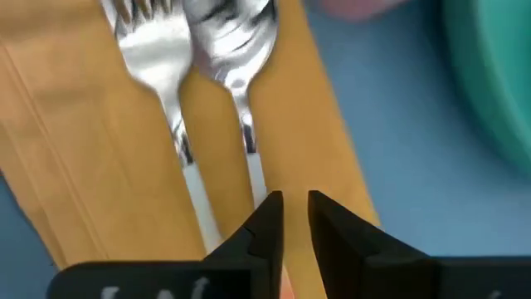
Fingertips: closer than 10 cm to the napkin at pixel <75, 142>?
Yep.
